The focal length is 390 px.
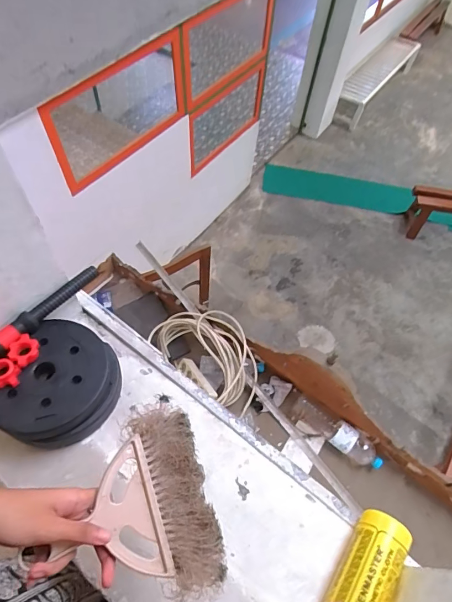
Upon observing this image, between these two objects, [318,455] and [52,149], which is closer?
[318,455]

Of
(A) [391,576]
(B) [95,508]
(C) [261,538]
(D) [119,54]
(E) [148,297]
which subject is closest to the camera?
(B) [95,508]

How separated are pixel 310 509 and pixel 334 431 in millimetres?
670

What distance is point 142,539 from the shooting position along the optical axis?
35.8cm

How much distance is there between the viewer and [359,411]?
1136 millimetres

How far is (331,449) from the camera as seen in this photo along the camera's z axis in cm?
123.0

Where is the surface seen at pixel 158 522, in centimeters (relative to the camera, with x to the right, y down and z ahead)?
(-6.4, 21.0, 36.7)

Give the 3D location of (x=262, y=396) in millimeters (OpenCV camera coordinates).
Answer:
(119, 312, 1268)

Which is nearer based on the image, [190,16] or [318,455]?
[318,455]

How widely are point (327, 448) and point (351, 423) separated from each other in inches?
4.55

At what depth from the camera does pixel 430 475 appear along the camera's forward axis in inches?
44.22

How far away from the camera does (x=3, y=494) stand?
32.0cm

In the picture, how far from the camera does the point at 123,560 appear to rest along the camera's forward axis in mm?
345

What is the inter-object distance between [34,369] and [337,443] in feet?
3.05

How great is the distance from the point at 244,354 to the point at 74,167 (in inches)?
63.02

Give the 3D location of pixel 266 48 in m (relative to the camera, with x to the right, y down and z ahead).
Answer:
(0.246, -1.528, 2.338)

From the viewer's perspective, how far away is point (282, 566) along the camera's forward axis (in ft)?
1.71

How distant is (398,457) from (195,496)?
1.01 m

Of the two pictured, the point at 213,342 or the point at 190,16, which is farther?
the point at 190,16

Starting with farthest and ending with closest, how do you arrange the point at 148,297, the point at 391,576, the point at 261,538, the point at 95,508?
the point at 148,297 → the point at 261,538 → the point at 391,576 → the point at 95,508

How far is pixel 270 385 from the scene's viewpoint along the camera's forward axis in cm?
130.1

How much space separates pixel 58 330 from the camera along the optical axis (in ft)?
2.03

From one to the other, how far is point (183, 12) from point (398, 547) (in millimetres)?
1991
